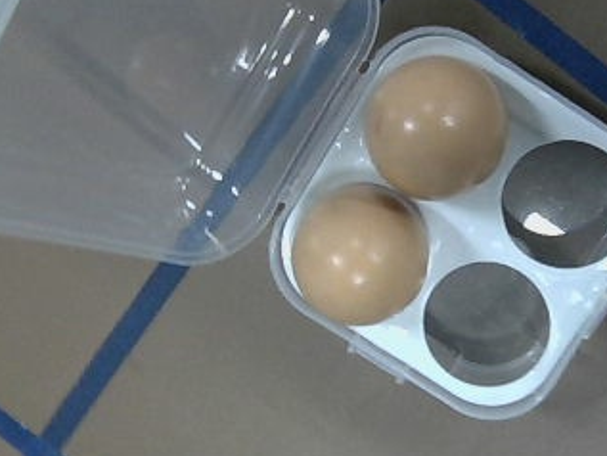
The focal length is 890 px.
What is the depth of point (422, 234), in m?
0.264
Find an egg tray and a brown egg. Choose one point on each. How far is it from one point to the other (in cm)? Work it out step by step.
Egg tray: at (472, 246), depth: about 27.7 cm
Brown egg: at (439, 119), depth: about 24.2 cm
Offset across the image: about 3.8 cm
Depth offset = 27.7 - 24.2 = 3.5 cm
Total distance = sqrt(offset across the image^2 + depth offset^2) = sqrt(3.8^2 + 3.5^2) = 5.2 cm
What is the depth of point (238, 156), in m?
0.308
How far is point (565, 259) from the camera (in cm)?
27.8
